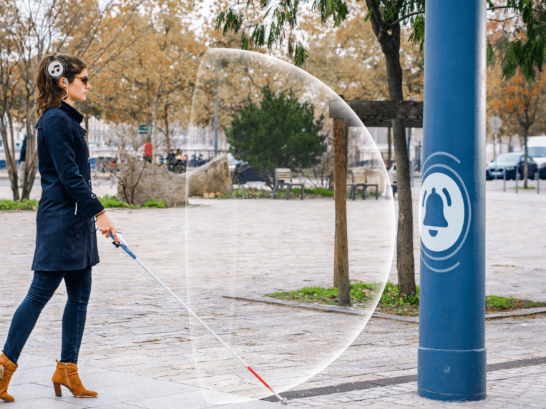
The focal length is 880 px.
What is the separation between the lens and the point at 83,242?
15.7ft

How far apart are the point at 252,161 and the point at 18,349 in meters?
1.73

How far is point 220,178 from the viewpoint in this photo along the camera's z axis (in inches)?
166

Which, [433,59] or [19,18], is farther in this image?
[19,18]

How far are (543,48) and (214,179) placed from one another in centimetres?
559

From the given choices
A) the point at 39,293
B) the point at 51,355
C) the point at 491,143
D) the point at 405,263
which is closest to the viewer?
the point at 39,293

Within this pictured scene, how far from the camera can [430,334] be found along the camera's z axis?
5.00 meters

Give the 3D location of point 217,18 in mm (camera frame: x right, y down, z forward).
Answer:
(-541, -1804, 8493)

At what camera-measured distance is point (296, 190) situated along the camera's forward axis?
5103 mm

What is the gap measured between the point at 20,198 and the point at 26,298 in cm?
1984

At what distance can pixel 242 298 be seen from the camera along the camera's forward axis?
5480 mm

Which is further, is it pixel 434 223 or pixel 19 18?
pixel 19 18

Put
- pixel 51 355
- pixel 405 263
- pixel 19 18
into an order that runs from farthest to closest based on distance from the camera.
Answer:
pixel 19 18 > pixel 405 263 > pixel 51 355

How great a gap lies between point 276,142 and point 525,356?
2384mm

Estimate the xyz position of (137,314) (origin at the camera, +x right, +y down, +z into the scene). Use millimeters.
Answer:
(-1184, 963, 7585)

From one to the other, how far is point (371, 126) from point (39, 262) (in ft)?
13.0

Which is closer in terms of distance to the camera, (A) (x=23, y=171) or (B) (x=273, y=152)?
(B) (x=273, y=152)

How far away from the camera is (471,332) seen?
16.2 ft

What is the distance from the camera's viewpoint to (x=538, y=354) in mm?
6229

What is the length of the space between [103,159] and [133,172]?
1240 mm

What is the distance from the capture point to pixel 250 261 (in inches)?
199

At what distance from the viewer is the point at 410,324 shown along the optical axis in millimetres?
7322

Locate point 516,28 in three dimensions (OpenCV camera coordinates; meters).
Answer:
(2.45, -1.77, 8.91)
